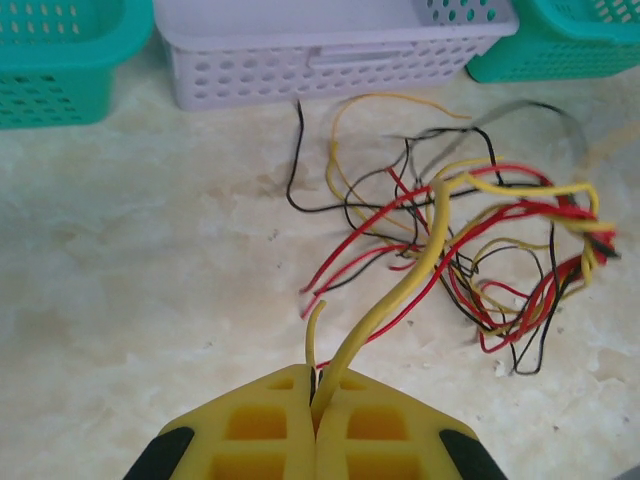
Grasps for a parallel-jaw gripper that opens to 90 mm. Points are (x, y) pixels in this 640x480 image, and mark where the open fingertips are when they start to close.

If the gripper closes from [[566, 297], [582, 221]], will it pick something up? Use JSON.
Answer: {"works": true}

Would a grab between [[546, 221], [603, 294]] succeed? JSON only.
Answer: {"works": false, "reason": "finger_hits_object"}

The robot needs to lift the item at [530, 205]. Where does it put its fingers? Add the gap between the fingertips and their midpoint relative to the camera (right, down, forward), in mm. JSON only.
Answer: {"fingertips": [[536, 272], [561, 196]], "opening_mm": 55, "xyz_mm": [132, -6, 218]}

